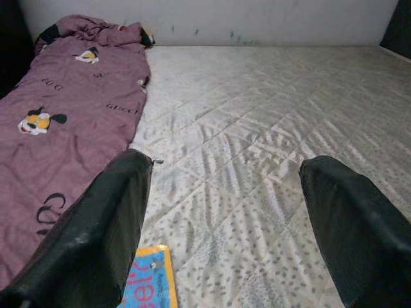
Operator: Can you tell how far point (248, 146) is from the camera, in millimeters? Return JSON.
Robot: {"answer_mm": 673}
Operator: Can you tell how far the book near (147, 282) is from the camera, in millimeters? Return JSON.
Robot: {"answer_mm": 384}
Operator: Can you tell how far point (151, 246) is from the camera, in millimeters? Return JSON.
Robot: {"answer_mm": 427}
